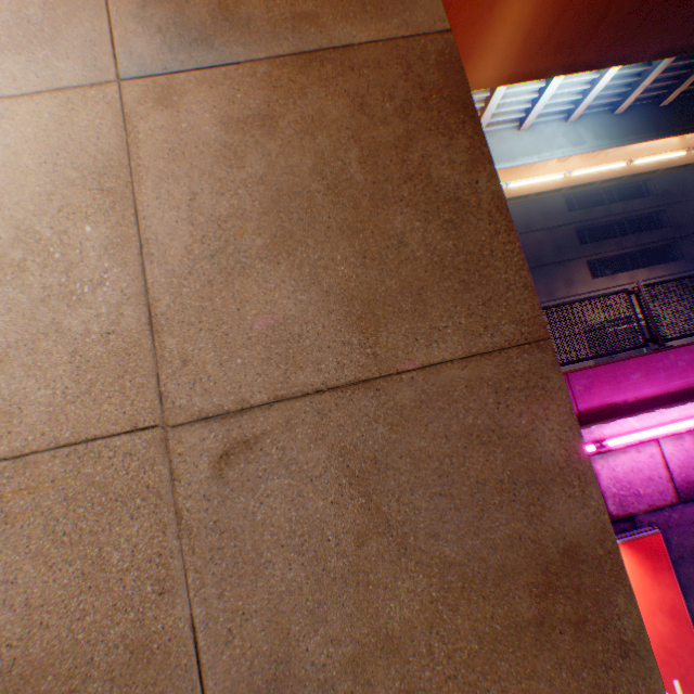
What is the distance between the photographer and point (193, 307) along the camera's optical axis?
1346 mm

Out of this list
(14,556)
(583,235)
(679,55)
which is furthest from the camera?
(583,235)

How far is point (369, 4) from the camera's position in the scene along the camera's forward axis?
162 cm

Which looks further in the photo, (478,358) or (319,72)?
(319,72)

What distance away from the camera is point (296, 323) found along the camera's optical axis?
53.2 inches

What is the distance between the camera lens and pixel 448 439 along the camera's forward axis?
51.1 inches

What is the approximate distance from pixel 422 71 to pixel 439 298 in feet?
3.51

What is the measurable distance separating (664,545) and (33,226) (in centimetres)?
790

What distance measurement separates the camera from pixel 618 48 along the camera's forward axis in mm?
7895

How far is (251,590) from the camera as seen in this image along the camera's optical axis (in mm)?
1189

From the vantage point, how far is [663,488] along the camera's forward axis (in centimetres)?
543

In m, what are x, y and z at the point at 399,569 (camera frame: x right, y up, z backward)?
(0.18, -0.78, -1.22)

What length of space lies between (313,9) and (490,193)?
119cm

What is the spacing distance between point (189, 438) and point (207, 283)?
0.59 meters

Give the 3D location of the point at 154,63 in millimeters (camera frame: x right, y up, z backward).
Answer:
(-844, 1243, -1521)

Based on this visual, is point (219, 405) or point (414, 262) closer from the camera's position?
point (219, 405)

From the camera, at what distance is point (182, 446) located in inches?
49.6

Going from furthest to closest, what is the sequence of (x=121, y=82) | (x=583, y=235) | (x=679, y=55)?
(x=583, y=235) > (x=679, y=55) > (x=121, y=82)

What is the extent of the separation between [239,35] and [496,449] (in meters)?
2.09

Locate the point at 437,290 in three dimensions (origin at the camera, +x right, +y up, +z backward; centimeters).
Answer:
(36, 23, -140)

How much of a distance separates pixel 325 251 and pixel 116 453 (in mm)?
1083

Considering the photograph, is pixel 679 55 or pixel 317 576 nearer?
pixel 317 576

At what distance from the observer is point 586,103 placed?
36.9 ft
